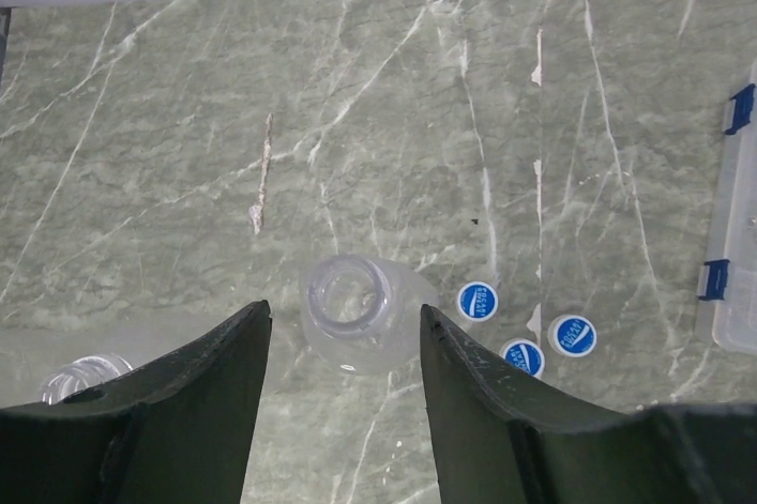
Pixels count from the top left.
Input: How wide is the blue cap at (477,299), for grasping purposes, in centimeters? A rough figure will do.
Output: 3 centimeters
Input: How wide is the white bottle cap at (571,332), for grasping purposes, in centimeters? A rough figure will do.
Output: 3 centimeters
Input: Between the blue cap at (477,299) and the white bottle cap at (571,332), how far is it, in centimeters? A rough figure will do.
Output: 7 centimeters
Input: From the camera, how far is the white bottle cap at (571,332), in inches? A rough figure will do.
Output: 13 inches
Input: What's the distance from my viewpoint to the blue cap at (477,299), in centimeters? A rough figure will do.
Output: 34 centimeters
